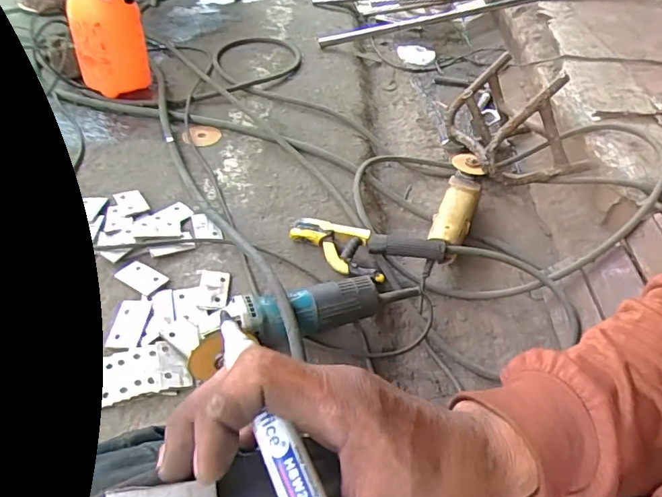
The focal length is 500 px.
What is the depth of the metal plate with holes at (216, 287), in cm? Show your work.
Edge pixels: (212, 270), (212, 308)
Real span ≈ 5.5 cm
Span in pixels = 308 - 270 = 38 px
Distance from the camera = focal length × real span / span in pixels = 500 × 5.5 / 38 = 72.4 cm
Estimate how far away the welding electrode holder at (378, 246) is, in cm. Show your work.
Edge pixels: (289, 232), (447, 259)
Real span ≈ 25.6 cm
Span in pixels = √((447 - 289)² + (259 - 232)²) = 160 px
Distance from the camera = focal length × real span / span in pixels = 500 × 25.6 / 160 = 80.0 cm
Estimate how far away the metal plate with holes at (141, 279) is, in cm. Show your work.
Edge pixels: (124, 265), (160, 289)
Real span ≈ 6.2 cm
Span in pixels = √((160 - 124)² + (289 - 265)²) = 43 px
Distance from the camera = focal length × real span / span in pixels = 500 × 6.2 / 43 = 72.1 cm
